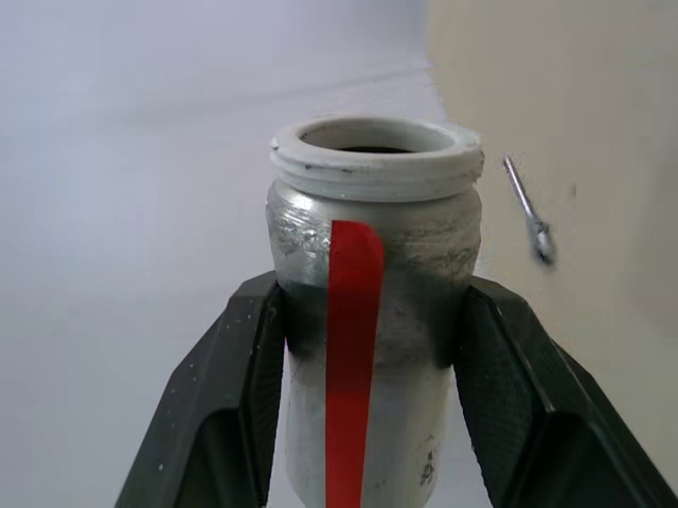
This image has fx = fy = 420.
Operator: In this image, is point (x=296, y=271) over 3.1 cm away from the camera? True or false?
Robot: true
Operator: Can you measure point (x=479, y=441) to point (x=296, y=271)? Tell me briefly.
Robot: The distance is about 4.8 cm.
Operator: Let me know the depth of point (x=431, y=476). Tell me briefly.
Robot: 10.1 cm, roughly.
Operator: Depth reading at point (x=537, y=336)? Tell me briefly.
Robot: Its depth is about 6.8 cm.
